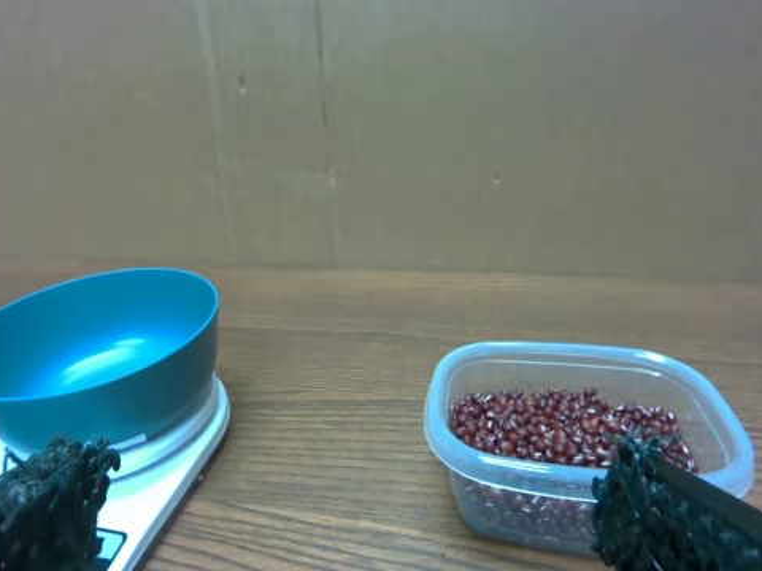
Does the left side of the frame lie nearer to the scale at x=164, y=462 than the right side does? Yes
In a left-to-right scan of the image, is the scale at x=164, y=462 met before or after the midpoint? Before
